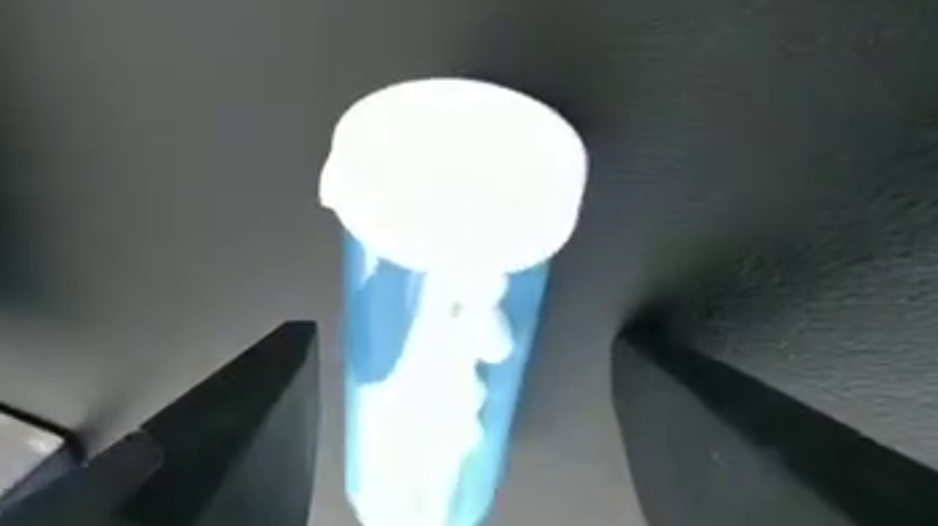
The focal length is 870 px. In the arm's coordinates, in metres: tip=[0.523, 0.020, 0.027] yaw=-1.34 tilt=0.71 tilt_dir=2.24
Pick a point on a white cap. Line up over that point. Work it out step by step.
White cap: pixel (458, 169)
Where the gripper would land: (474, 359)
Error right in the image ~ -0.001 m
Error up in the image ~ 0.029 m
Image right, in the arm's axes = (cos(yaw), sin(yaw)) = (cos(-1.34), sin(-1.34)) = (0.229, -0.973)
Image up, in the arm's axes = (-sin(yaw), cos(yaw)) = (0.973, 0.229)
Move = error right * image right + error up * image up = -0.001 * (0.229, -0.973) + 0.029 * (0.973, 0.229) = (0.028, 0.008) m
Target = tip + move = (0.523, 0.020) + (0.028, 0.008) = (0.551, 0.028) m
Length of the move = sqrt(0.028**2 + 0.008**2) = 0.029 m
Lined up before the move (within 0.02 m)? 0.029 >= 0.02, so no
